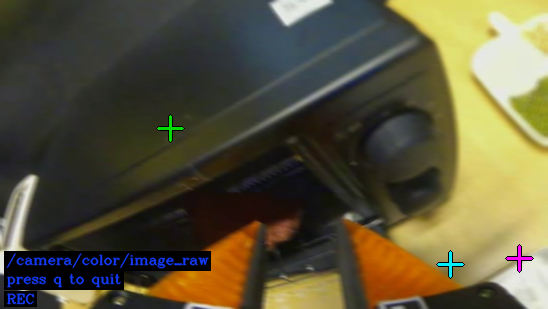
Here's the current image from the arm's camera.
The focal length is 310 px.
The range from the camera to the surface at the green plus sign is 14.5 centimetres.
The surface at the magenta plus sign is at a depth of 16.7 centimetres.
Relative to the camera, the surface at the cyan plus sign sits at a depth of 20.2 centimetres.
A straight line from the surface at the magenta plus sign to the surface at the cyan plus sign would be 5.9 centimetres long.
